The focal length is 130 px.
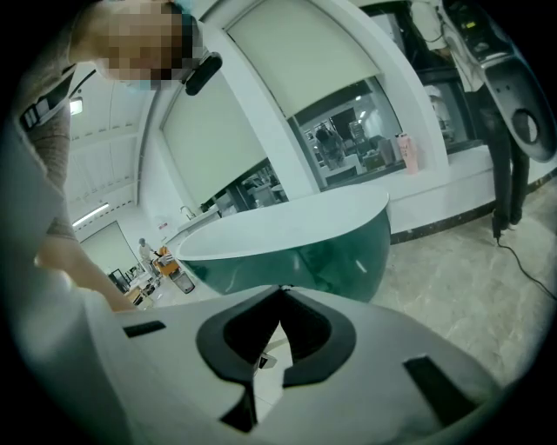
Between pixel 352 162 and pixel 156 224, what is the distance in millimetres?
3354

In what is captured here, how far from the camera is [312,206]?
2.776 ft

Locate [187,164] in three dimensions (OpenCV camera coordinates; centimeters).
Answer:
(-126.6, -78.6, 153.1)

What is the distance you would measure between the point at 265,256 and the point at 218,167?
4.303 feet

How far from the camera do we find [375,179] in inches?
33.34

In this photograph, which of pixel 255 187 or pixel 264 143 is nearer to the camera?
pixel 264 143

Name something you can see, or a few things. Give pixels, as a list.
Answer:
- bathtub [296, 240]

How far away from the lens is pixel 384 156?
33.55 inches

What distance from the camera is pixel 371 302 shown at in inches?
20.48

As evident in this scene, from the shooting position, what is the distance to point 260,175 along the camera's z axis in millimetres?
1530

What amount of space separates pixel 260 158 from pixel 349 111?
2.765ft

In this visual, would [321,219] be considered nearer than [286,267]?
No

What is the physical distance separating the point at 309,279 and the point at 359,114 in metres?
1.237

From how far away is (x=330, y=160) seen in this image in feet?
3.431

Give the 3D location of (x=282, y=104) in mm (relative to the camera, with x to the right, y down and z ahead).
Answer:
(27, -886, 807)

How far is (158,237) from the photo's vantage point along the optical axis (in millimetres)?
3655

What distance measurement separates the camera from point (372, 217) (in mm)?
310

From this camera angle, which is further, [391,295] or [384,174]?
[384,174]
